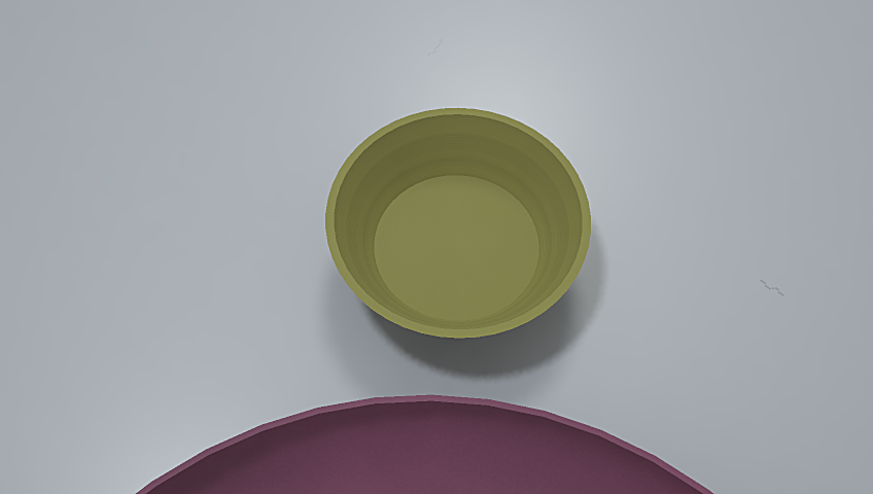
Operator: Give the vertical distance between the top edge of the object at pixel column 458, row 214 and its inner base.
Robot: 2 centimetres
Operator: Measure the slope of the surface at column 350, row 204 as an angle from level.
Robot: 61 degrees
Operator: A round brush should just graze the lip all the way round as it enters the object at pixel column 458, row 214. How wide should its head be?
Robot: 7 centimetres
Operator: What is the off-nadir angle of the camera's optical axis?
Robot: 28 degrees
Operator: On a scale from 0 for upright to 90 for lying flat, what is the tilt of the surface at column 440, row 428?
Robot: 38 degrees
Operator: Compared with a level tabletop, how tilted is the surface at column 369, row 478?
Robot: 30 degrees
